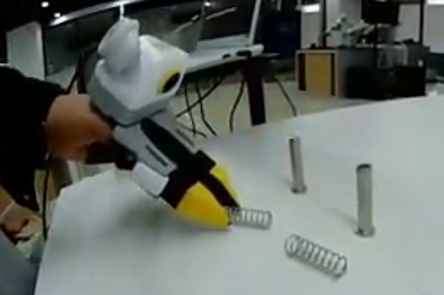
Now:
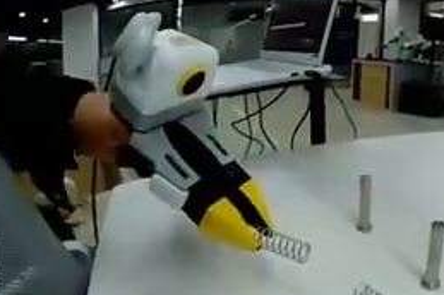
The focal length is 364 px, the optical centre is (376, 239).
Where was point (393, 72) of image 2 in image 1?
[337, 59]
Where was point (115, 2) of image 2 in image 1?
[58, 17]
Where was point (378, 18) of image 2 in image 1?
[319, 7]
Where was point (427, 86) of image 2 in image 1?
[373, 70]
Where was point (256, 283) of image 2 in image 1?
[193, 250]
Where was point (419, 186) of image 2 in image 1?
[356, 150]
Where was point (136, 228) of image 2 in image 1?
[83, 220]
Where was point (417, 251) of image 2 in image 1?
[352, 204]
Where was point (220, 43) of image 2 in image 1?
hidden
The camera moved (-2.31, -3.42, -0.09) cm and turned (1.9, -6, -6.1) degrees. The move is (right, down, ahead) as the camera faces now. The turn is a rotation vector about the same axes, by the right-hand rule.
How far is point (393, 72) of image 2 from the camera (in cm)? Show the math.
Match in image 1: (337, 59)
Lens distortion: too large to triangulate
Estimated depth ≈ 467.0 cm
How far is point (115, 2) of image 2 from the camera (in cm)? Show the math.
Match in image 1: (58, 17)
Lens distortion: too large to triangulate
Estimated depth ≈ 374.6 cm
